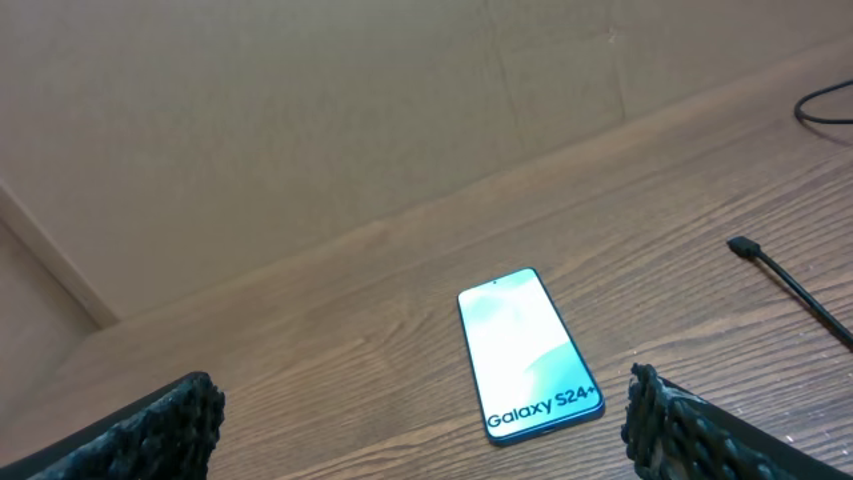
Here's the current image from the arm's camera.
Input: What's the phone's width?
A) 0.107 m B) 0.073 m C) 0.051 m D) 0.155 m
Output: B
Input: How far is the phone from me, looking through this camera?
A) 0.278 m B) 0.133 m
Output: A
